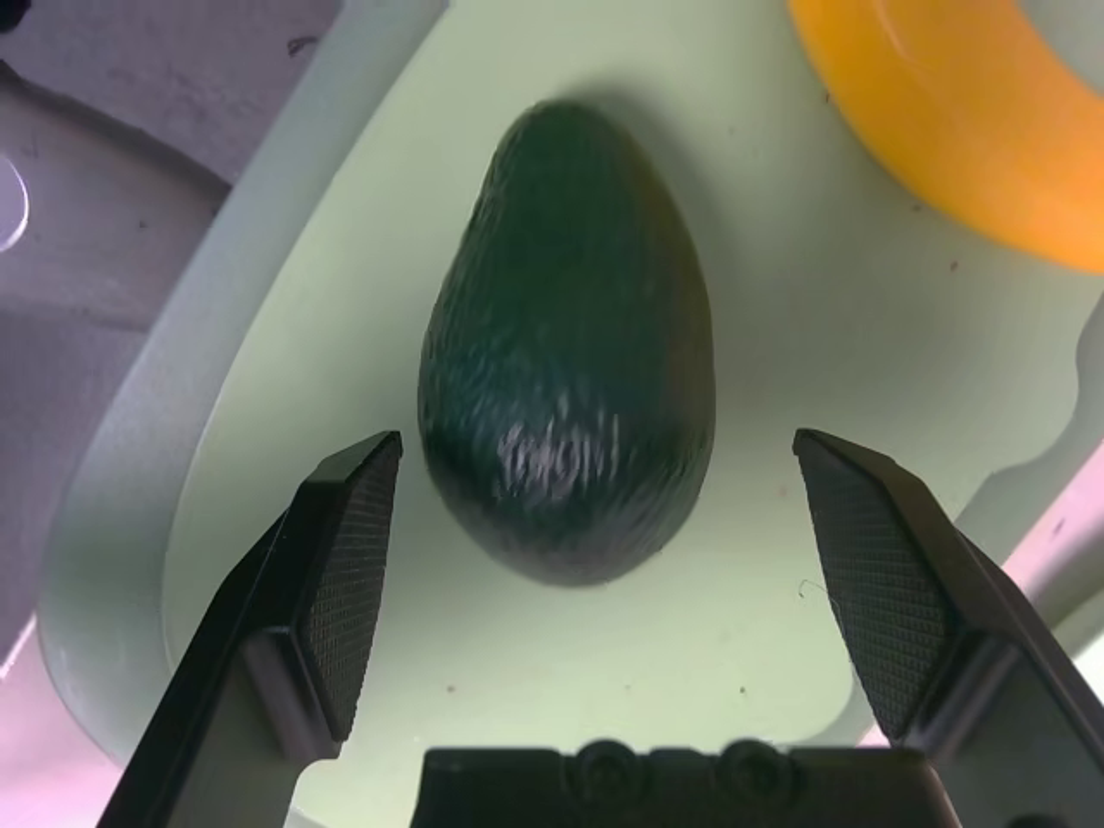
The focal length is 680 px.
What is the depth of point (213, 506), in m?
0.170
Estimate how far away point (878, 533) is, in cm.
9.4
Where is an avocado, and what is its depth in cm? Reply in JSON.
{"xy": [570, 397], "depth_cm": 11.1}
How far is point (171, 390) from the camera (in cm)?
16.3
